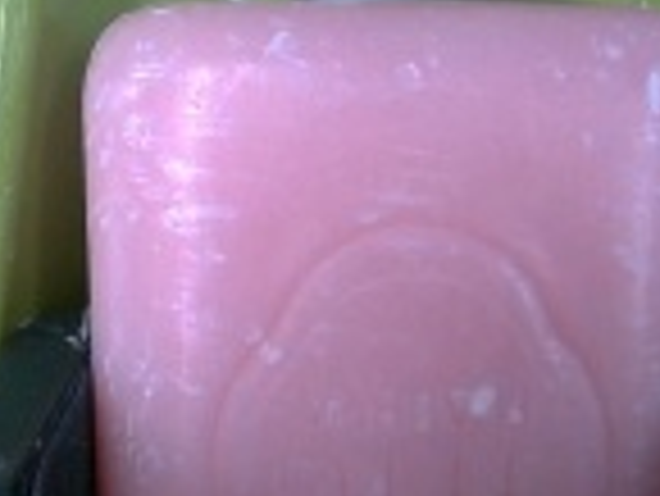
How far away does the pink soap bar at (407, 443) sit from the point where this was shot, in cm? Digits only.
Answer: 7.4
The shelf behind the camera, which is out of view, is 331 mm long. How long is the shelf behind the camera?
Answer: The shelf is 331 mm long.
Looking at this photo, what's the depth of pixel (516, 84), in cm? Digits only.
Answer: 7.5
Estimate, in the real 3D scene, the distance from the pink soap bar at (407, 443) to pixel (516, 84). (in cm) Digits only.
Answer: 2.8
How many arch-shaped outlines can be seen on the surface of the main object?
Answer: Just one
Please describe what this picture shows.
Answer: It is a blurry close-up of a shiny pink block that looks like a bar of soap, with a curved outline on its face, a yellow-green surface behind it and something dark at the lower left.
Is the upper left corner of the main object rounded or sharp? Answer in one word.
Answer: Rounded
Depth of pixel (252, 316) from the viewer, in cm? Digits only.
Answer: 7.3
